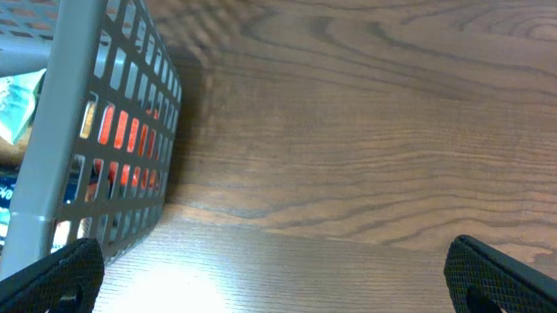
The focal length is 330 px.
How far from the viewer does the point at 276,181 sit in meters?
0.402

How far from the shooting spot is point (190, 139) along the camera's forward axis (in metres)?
0.410

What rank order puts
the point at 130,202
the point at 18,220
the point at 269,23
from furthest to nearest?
1. the point at 269,23
2. the point at 130,202
3. the point at 18,220

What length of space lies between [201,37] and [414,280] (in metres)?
0.407

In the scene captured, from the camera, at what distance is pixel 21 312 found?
0.199 feet

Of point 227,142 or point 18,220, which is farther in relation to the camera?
point 227,142

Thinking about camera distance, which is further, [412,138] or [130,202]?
[412,138]

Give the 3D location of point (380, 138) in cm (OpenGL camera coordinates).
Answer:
(12.8, 2.4, -40.8)

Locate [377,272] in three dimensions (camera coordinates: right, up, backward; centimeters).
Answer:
(11.8, -13.8, -38.9)

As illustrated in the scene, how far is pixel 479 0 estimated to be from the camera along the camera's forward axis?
1.405ft

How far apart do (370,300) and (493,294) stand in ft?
1.132

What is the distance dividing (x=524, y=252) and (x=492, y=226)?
46mm

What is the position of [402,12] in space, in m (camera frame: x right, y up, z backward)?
(0.166, 0.193, -0.427)

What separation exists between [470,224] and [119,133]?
39.6 centimetres

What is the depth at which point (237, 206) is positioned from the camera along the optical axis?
0.399 m

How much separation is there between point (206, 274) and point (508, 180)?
1.270ft

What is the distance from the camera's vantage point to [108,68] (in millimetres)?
184

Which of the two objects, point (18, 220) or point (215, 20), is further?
point (215, 20)

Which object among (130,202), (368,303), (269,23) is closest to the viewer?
(130,202)

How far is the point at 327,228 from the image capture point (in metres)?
0.395

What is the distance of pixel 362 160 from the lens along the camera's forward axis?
1.327 ft

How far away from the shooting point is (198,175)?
0.404 m

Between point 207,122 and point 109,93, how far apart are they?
22.4cm
